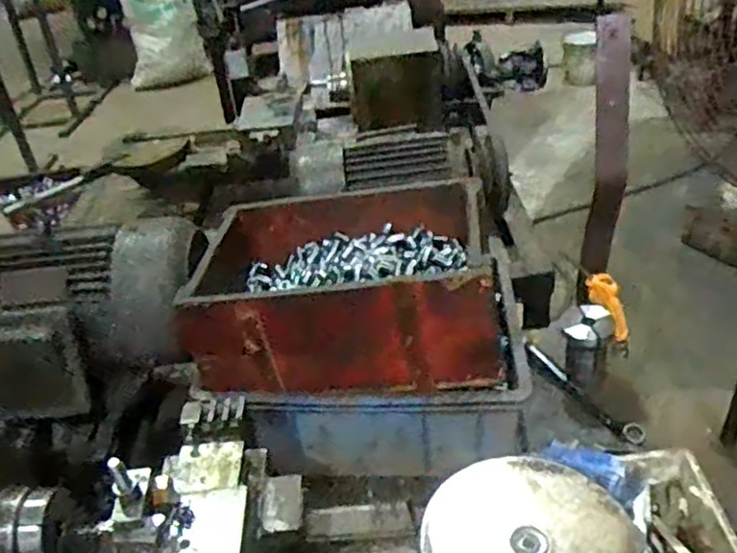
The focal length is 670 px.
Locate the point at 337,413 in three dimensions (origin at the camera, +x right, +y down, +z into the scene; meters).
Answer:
(-0.037, 0.164, 0.802)

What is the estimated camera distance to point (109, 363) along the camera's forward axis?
2.721 feet

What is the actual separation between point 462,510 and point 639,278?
2125mm

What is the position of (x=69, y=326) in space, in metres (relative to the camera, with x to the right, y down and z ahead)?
(-0.351, 0.059, 0.781)

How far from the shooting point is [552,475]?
65.6 cm

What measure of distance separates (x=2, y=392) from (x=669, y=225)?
7.576ft

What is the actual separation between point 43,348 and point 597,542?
24.41 inches

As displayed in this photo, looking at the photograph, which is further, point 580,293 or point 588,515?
point 580,293

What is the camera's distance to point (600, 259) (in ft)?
3.30

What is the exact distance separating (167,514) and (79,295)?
0.35 m

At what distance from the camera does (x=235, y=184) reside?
5.197 ft

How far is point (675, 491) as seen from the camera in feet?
2.52

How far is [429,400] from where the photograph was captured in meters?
0.78

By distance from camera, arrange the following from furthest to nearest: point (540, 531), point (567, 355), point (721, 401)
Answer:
1. point (721, 401)
2. point (567, 355)
3. point (540, 531)

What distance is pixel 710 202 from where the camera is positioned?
238.9 centimetres

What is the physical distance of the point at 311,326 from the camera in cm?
77.0

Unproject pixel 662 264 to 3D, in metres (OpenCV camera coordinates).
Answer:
(1.073, -0.043, 2.497)

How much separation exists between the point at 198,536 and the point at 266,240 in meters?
0.46

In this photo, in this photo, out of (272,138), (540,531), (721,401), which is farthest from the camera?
(721,401)

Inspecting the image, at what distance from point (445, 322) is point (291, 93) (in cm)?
86.4

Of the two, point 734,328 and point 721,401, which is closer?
point 721,401

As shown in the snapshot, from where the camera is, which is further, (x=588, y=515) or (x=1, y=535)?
(x=588, y=515)

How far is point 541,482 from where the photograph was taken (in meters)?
0.65
